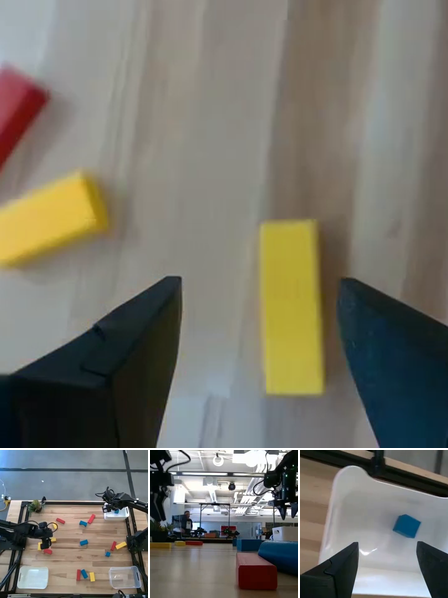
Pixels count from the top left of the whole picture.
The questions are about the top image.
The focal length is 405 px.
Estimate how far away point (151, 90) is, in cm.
21.2
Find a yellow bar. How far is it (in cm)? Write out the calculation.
Location: (290, 305)
Endpoints: (288, 219), (294, 396)
Apparent span = √((294 - 288)² + (396 - 219)²) = 177 px
Real span ≈ 7.3 cm
Depth = focal length × real span / apparent span = 405 × 7.3 / 177 = 16.7 cm
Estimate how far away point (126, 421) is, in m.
0.06
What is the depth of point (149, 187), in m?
0.21
